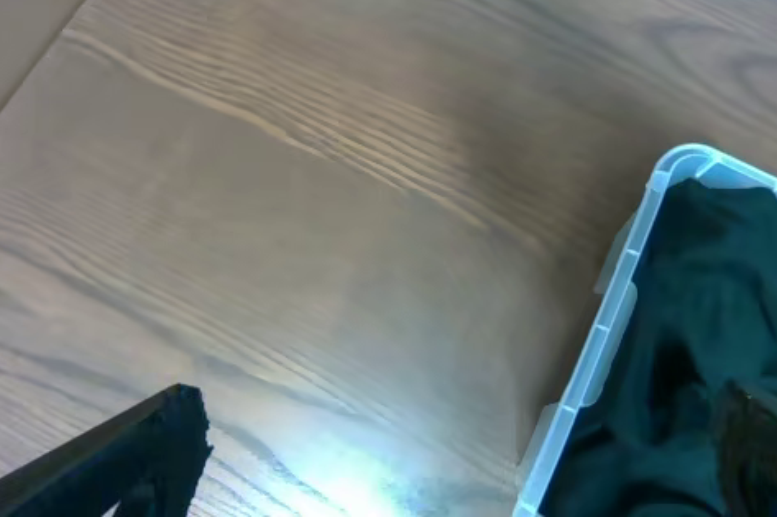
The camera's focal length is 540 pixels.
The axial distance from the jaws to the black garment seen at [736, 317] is twenty-one centimetres.
